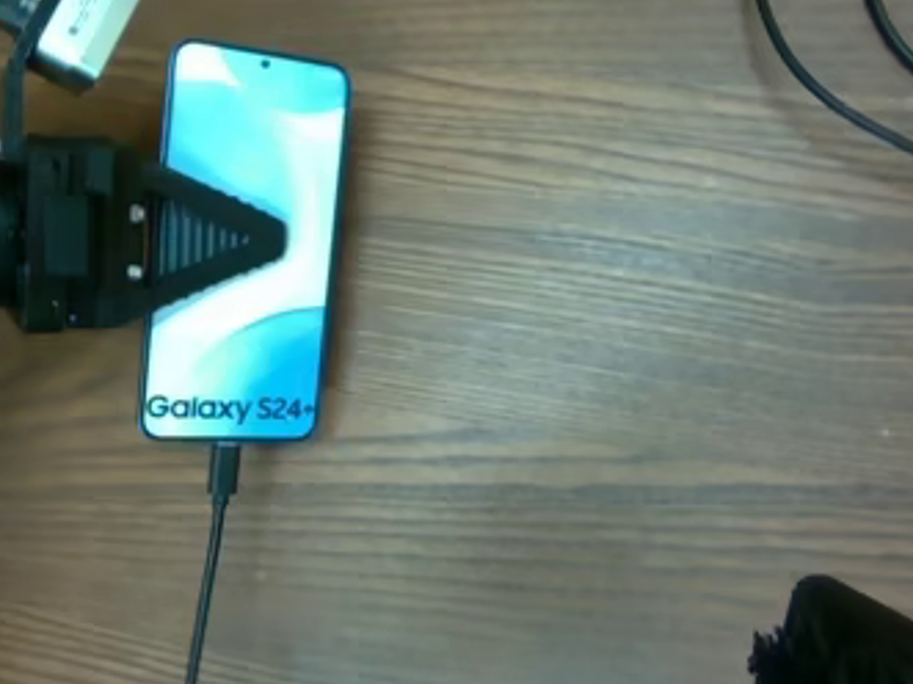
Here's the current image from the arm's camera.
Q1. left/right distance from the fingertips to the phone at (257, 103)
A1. Left: 4.0 centimeters

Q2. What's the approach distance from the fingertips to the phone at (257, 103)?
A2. 28.8 centimeters

